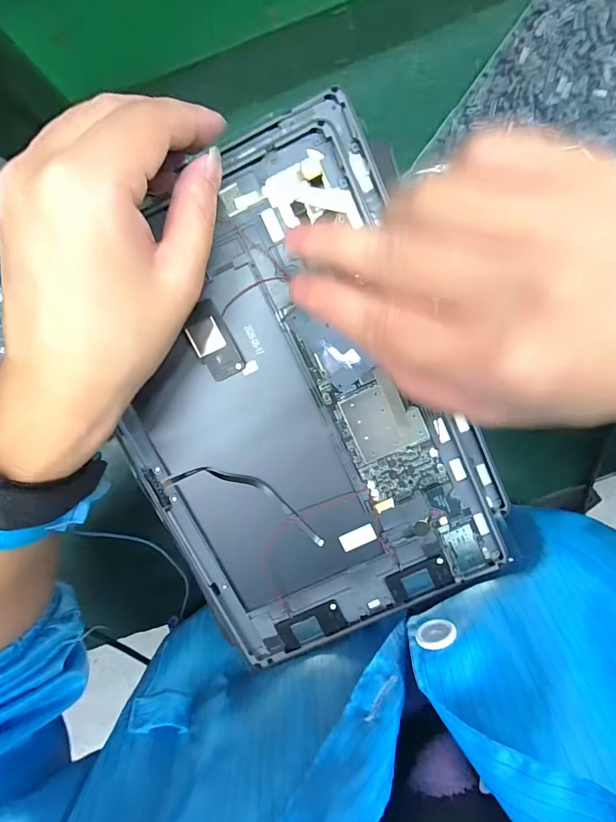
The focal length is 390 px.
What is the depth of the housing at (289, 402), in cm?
22.0
